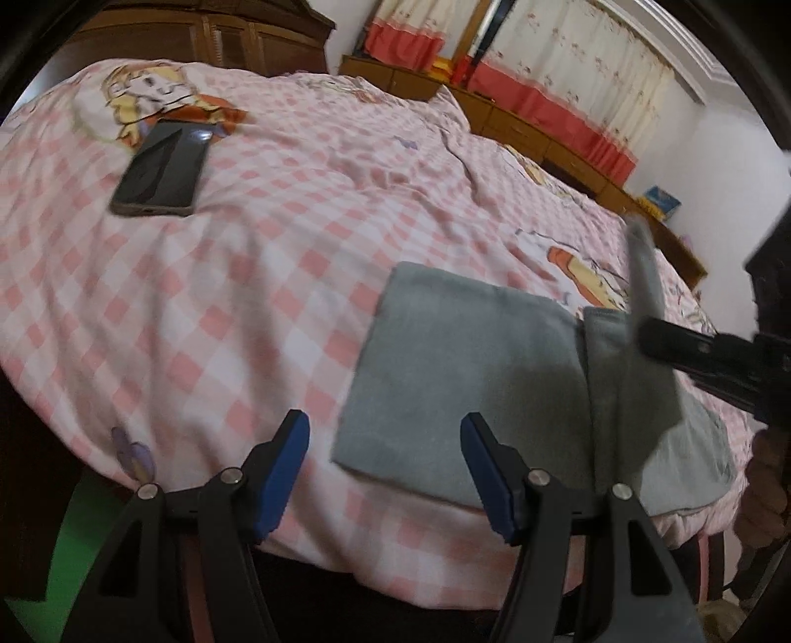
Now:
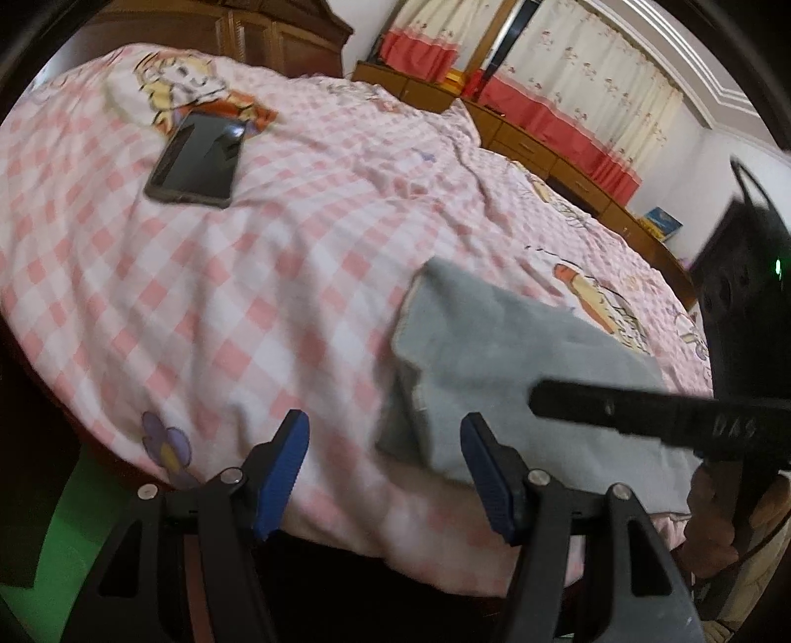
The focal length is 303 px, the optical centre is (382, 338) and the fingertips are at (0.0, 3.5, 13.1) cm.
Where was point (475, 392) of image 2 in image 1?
[456, 393]
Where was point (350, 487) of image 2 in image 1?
[308, 502]
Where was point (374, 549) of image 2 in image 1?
[340, 565]
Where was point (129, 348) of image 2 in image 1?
[97, 365]
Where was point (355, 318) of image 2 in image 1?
[311, 320]
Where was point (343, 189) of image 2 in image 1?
[310, 184]
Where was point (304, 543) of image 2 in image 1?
[270, 557]
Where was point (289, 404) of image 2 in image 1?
[245, 415]
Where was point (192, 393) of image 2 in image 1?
[152, 408]
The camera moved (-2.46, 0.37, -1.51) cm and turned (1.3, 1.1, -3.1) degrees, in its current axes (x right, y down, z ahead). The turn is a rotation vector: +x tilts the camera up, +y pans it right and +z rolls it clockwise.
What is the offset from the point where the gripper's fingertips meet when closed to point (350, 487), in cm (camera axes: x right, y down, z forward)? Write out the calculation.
Match in image 1: (308, 502)
Lens distortion: too large to triangulate
Estimated depth: about 13.6 cm
Right of the camera: about -1.6 cm
Down from the camera: about 7.4 cm
From the fingertips = (right, down, depth) - fingertips = (-1.6, 7.4, 13.6) - (0.0, 3.5, 13.1) = (-1.6, 3.9, 0.5) cm
Between the fingers? no
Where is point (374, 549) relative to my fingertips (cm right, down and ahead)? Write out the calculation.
Match in image 1: (340, 565)
Lens distortion: too large to triangulate
Estimated depth: about 13.0 cm
Right of the camera: about -0.4 cm
Down from the camera: about 11.0 cm
From the fingertips = (right, down, depth) - fingertips = (-0.4, 11.0, 13.0) - (0.0, 3.5, 13.1) = (-0.4, 7.5, -0.1) cm
Between the fingers? no
